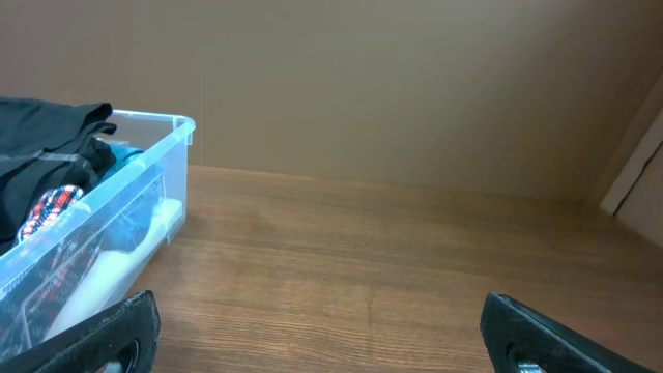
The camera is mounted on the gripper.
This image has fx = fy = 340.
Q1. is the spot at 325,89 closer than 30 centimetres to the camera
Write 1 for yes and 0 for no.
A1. 0

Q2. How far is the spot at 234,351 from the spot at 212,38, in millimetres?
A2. The distance is about 464 millimetres.

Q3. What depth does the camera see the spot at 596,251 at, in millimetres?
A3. I'd say 503 millimetres.

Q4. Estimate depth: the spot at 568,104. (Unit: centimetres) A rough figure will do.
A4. The spot at 568,104 sits about 58 centimetres away.

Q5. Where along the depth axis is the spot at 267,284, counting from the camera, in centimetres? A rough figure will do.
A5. That's 36 centimetres.

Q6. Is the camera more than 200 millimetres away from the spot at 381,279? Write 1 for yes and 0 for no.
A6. 1

